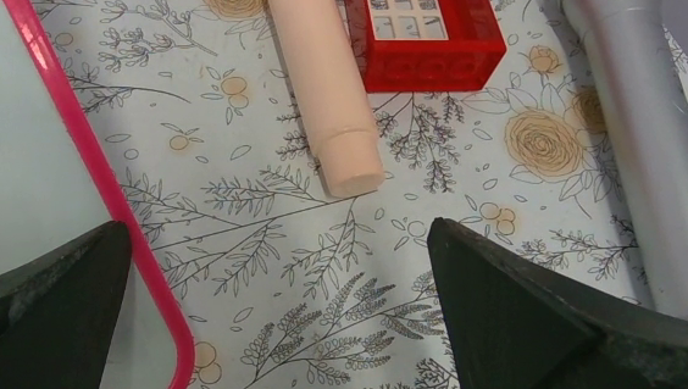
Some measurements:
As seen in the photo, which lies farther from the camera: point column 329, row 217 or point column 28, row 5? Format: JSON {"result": "point column 329, row 217"}
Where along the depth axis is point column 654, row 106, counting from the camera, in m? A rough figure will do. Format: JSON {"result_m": 0.25}
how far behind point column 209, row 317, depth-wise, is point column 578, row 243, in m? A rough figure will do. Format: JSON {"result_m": 0.04}
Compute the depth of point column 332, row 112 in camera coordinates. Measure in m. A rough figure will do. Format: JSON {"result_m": 0.23}
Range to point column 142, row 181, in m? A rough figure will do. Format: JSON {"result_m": 0.23}
